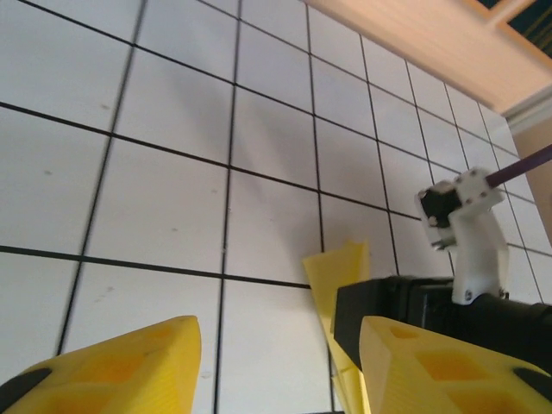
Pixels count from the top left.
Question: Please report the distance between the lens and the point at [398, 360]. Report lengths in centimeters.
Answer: 6.8 centimeters

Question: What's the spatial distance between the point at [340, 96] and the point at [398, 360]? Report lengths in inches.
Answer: 16.2 inches

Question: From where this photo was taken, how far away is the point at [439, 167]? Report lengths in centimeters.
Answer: 49.3 centimeters

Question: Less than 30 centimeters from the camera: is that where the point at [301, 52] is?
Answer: No

